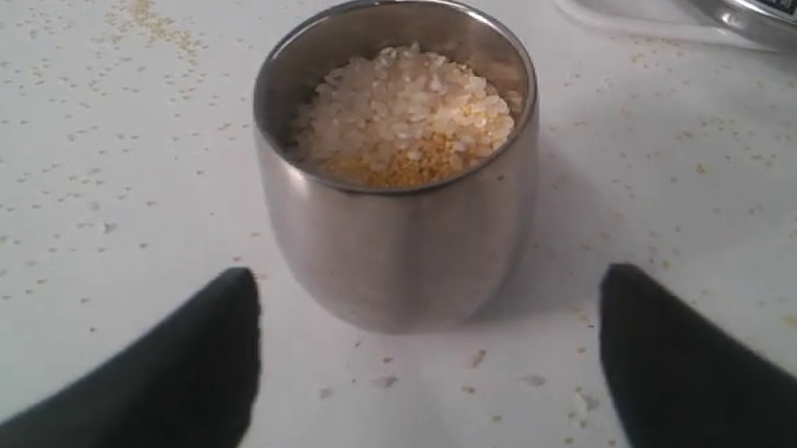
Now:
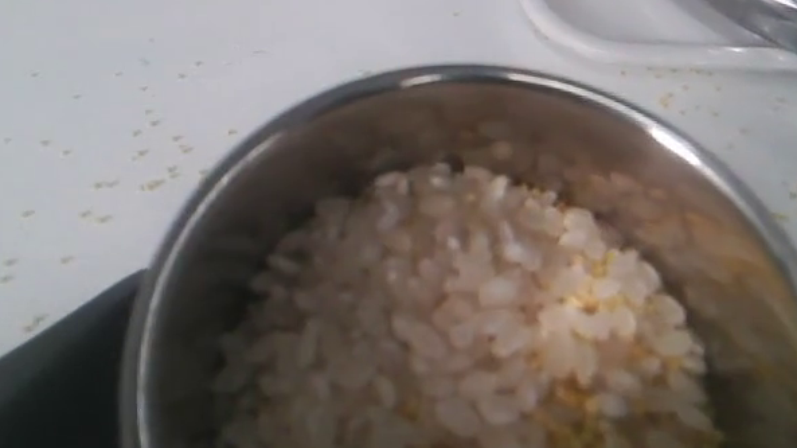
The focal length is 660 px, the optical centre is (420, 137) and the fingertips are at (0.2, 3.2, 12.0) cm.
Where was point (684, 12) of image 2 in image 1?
[674, 5]
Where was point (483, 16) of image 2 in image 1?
out of view
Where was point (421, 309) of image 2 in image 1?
[384, 99]
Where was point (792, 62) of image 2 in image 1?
[730, 37]
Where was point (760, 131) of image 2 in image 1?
[698, 83]
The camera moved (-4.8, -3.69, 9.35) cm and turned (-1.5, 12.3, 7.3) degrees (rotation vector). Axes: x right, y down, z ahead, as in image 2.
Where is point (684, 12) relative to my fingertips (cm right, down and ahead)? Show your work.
In image 1: (674, 5)
Lens distortion: small
Corrected for the turn = (674, 5) rotated by (1.5, -12.3, -7.3) degrees = (504, -27)
Parallax in x = 504 − 684 = -180 px
Pixels from centre = 504 − 420 = 84 px
Depth = (focal length × move right − pixels from centre × move ahead) ÷ parallax = (660 × (-4.8) − 84 × 9.35) ÷ (-180) = (-3168 − 785.4) ÷ (-180) = -3953.4 ÷ (-180) = 22.0 cm
Right of the camera = (x − centre x) × depth ÷ focal length = (684 − 420) × 22.0 ÷ 660 = 8.8 cm
Down from the camera = (y − centre y) × depth ÷ focal length = (12 − 137) × 22.0 ÷ 660 = -4.2 cm
From the fingertips = (right, down, depth) − fingertips = (8.8, -4.2, 22.0) − (0.2, 3.2, 12.0) = (8.6, -7.4, 10.0) cm
Is that point where the fingertips would close? no
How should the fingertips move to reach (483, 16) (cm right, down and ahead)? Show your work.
In image 1: out of view, so can't triangulate
Depth ≈ 21.2 cm
Right of the camera = (x − centre x) × depth ÷ focal length = (483 − 420) × 21.2 ÷ 660 = 2.0 cm
Down from the camera = (y − centre y) × depth ÷ focal length = (16 − 137) × 21.2 ÷ 660 = -3.9 cm
From the fingertips = (right, down, depth) − fingertips = (2.0, -3.9, 21.2) − (0.2, 3.2, 12.0) = (1.8, -7.1, 9.2) cm
Is that point where the fingertips would close? no
